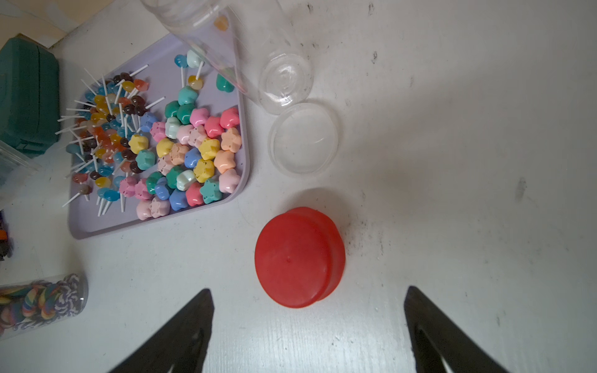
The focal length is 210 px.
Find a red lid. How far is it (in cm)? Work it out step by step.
Location: (298, 256)
Endpoints: (257, 276), (342, 239)
Size in pixels = √((342 - 257)² + (276 - 239)²) = 93 px
Real size ≈ 7.2 cm
Distance = focal length × real size / size in pixels = 210 × 7.2 / 93 = 16.3 cm
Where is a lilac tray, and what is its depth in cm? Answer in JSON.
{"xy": [106, 223], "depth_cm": 28.4}
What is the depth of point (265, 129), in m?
0.217
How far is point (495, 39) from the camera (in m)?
0.154
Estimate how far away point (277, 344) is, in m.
0.182
